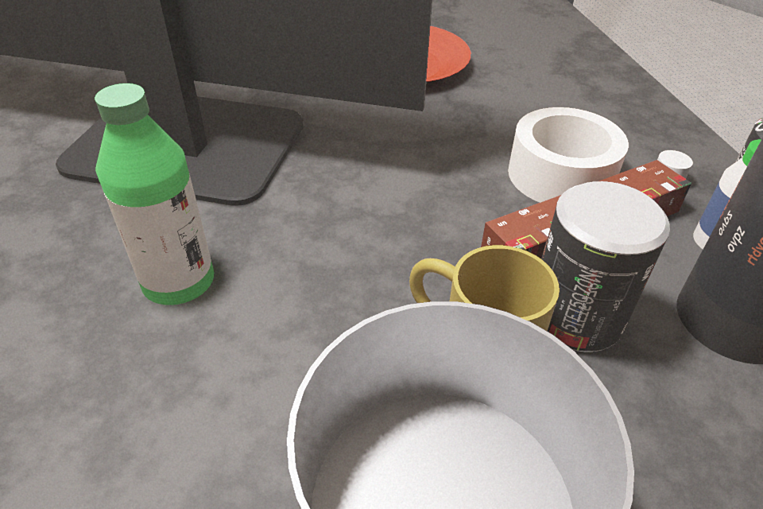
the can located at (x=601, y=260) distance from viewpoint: 38.7 cm
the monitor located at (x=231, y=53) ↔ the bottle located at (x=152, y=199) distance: 20.5 cm
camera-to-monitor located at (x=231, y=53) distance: 55.2 cm
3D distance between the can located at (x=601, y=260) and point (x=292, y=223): 28.2 cm
